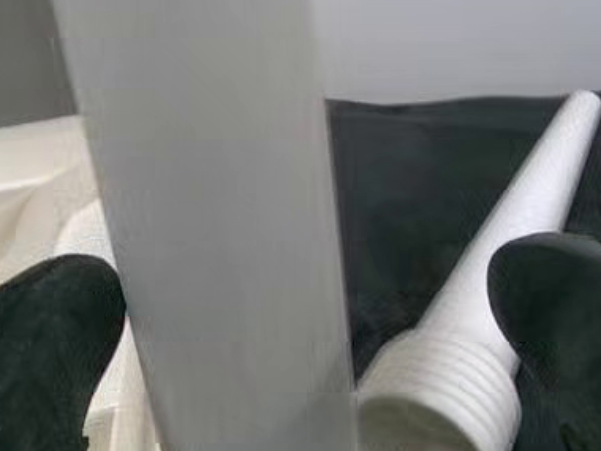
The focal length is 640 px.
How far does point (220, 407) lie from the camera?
0.305 ft

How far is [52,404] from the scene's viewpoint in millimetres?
70

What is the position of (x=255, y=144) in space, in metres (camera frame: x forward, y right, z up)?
(0.080, -0.006, 0.010)

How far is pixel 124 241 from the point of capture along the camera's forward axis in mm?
89

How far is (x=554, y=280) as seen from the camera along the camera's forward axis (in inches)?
3.50

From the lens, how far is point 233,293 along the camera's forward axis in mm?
87

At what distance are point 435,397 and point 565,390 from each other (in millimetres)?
105

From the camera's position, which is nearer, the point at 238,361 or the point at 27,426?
the point at 27,426

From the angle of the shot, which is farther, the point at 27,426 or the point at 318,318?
the point at 318,318

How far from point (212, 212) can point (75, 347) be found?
0.02 m

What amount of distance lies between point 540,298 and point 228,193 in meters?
0.04

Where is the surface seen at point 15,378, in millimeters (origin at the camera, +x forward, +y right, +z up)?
(65, -30, -16)

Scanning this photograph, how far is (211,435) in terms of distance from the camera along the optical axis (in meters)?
0.10

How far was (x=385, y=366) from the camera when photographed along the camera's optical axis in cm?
19.9

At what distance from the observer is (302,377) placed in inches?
3.71

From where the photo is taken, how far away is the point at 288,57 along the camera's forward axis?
3.11 inches

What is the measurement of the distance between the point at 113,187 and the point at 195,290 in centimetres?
1.8

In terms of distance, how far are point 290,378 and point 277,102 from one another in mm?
40

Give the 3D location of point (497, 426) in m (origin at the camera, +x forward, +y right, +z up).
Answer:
(0.183, 0.054, -0.055)

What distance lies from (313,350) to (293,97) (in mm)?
37

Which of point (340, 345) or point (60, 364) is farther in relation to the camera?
point (340, 345)
